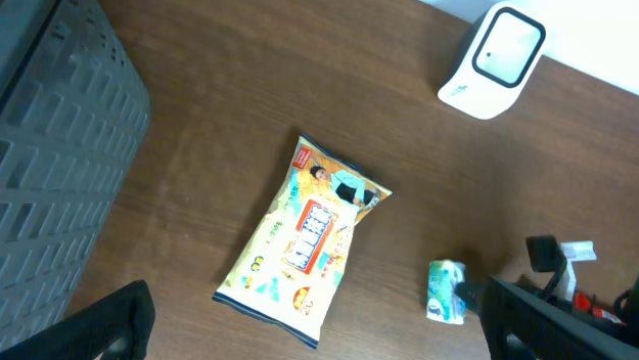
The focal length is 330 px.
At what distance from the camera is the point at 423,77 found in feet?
1.597

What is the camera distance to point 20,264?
0.241 m

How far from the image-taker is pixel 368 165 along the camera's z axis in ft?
1.506

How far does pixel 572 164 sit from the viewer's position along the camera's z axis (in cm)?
51.6

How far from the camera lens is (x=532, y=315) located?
0.074 m

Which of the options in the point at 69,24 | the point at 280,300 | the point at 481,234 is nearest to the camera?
the point at 69,24

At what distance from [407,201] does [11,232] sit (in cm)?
40.8

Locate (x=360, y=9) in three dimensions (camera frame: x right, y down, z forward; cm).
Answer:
(5.9, -24.8, 48.1)

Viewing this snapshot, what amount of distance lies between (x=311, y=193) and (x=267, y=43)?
218mm

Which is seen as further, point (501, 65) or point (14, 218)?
point (501, 65)

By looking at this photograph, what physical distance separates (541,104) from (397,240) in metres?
0.321

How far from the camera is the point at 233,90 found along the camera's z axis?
0.438 m

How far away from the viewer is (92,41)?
0.737 ft

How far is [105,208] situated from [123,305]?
0.355 meters

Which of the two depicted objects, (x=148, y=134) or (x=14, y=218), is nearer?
(x=14, y=218)

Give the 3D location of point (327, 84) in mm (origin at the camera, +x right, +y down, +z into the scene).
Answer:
(11, -133, 461)

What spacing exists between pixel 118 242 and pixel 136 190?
2.58 inches

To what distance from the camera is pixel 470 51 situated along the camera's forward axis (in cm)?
42.2

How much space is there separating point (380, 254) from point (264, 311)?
0.168 m

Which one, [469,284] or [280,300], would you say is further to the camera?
[469,284]

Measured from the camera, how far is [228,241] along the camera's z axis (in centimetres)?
41.8

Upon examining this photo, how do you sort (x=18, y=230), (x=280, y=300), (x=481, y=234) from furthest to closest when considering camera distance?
(x=481, y=234) > (x=280, y=300) > (x=18, y=230)

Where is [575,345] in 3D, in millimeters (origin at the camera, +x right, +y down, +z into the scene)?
(48, 31, 62)
